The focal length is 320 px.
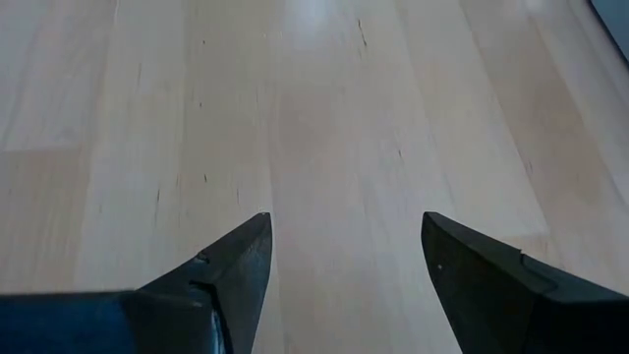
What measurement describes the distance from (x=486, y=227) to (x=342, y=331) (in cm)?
8.6

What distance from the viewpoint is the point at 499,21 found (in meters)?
0.211

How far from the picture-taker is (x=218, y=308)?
61mm

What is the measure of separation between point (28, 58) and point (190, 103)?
0.104m

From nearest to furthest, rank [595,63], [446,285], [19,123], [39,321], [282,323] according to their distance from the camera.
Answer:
[39,321]
[446,285]
[282,323]
[19,123]
[595,63]

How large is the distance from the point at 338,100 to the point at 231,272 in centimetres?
13.3

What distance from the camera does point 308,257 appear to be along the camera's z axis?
14.6 cm

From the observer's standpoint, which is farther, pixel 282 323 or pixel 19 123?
pixel 19 123

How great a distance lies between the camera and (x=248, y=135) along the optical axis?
16.8 centimetres

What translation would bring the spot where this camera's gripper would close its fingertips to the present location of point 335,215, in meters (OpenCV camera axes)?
(0.000, 0.000, 0.044)

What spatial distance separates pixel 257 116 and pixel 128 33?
0.104 m

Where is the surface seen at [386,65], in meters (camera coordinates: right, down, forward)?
(0.043, -0.068, 0.191)

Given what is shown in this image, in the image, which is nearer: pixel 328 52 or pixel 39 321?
pixel 39 321

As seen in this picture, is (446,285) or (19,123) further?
(19,123)

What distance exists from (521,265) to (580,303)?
1.9cm

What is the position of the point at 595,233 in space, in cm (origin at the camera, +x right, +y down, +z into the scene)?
(13.9, 2.8, 15.6)

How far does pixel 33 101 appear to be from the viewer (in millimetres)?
172

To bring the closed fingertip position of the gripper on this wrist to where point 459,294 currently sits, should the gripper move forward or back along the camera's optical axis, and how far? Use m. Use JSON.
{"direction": "back", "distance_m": 0.027}

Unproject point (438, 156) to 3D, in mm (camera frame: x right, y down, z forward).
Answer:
(66, -11, 168)

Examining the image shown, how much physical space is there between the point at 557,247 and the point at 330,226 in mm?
111

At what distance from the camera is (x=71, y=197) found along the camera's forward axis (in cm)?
15.1

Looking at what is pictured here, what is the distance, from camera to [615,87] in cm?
19.2

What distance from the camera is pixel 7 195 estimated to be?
15.1 cm

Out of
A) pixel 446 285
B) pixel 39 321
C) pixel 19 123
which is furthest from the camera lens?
pixel 19 123

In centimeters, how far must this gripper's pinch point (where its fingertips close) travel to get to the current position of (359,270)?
4.4

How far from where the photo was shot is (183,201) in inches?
6.02

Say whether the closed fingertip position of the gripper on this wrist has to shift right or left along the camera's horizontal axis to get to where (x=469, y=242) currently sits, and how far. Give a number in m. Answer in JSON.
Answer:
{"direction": "right", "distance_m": 0.029}
